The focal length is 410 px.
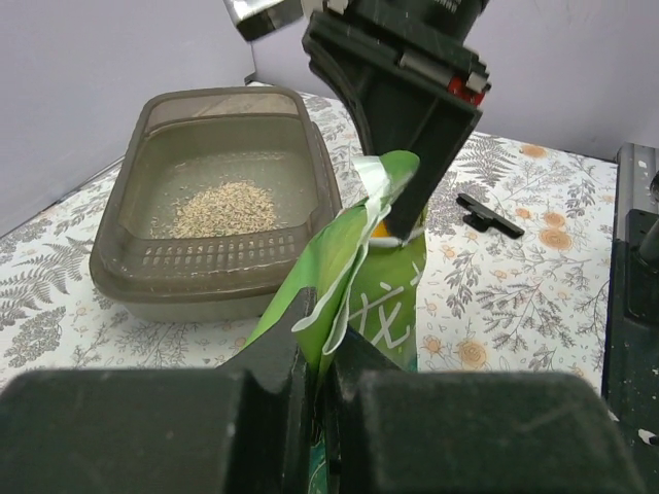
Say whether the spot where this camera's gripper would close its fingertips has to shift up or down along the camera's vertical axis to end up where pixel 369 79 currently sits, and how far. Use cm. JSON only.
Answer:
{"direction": "up", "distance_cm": 10.7}

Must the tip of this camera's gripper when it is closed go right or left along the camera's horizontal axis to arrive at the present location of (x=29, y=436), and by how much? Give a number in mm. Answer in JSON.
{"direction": "left", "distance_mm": 21}

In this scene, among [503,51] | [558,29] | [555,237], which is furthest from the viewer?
[503,51]

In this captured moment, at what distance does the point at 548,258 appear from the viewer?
486 millimetres

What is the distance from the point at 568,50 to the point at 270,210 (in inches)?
20.50

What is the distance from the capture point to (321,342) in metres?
0.09

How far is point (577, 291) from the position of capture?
45.0 cm

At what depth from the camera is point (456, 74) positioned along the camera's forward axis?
0.20 metres

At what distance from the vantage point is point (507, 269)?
0.47 metres

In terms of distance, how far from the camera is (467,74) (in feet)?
0.66

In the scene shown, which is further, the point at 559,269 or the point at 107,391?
the point at 559,269

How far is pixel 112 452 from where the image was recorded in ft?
0.10

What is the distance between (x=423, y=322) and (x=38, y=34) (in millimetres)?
606

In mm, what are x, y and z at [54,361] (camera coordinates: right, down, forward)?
(-266, 110, 397)

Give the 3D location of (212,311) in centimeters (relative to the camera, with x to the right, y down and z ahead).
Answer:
(-10.6, 5.9, 39.5)

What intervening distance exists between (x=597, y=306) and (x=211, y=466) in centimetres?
51.2

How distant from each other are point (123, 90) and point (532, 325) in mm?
685

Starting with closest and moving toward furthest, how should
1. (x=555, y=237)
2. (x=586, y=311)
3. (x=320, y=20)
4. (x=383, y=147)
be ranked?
(x=320, y=20), (x=383, y=147), (x=586, y=311), (x=555, y=237)

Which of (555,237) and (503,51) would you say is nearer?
(555,237)

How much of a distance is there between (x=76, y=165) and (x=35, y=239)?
0.507 ft

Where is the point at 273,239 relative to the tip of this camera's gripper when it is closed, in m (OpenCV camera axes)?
(-0.047, -0.030, 0.258)

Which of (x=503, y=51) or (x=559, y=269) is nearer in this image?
(x=559, y=269)

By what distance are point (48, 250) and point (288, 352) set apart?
546 mm

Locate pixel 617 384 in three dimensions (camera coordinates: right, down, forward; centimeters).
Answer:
(27.7, 12.5, 37.3)

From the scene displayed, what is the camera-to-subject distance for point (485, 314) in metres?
0.43

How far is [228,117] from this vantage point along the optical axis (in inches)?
24.26

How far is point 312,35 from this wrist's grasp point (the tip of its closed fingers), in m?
0.14
